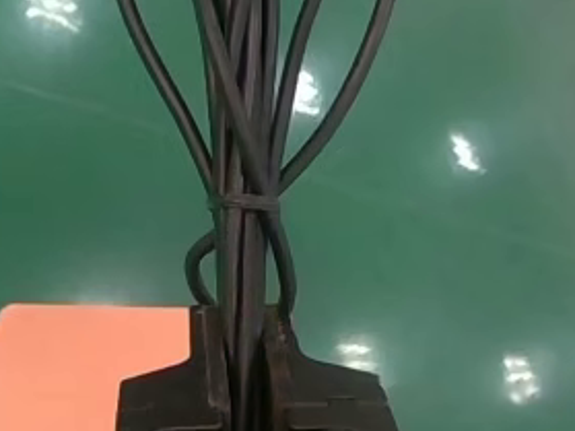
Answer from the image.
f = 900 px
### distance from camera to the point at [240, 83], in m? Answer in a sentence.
From where the picture was taken, the point at [240, 83] is about 0.14 m away.

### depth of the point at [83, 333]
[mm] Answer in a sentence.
Along the camera's viewing axis, the point at [83, 333] is 453 mm out.

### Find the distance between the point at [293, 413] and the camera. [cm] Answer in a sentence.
The distance between the lens and the point at [293, 413] is 12 cm.

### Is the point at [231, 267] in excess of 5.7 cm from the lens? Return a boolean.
true

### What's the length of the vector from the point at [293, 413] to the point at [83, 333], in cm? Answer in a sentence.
From the point at [293, 413] to the point at [83, 333] it is 35 cm.

